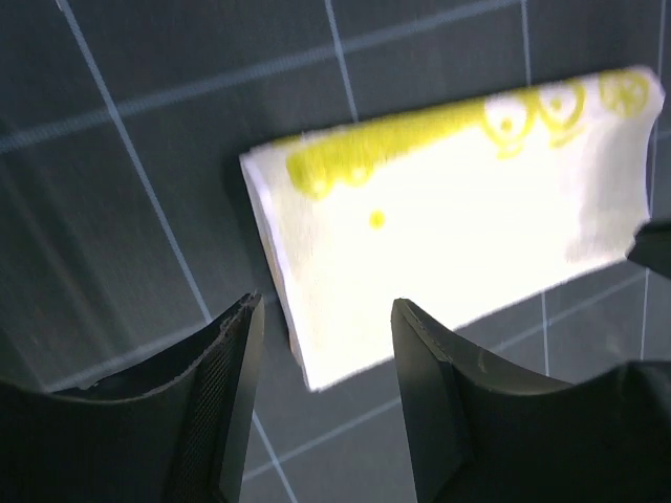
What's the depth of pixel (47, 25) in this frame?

0.155 m

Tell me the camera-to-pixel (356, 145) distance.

0.193 m

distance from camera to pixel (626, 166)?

0.258 m

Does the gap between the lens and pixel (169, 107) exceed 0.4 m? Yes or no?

No

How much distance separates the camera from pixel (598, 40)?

0.242 m

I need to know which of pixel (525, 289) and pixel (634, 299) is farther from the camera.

Pixel (634, 299)

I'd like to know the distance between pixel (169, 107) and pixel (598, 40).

0.246 m

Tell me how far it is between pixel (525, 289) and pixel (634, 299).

0.144 m

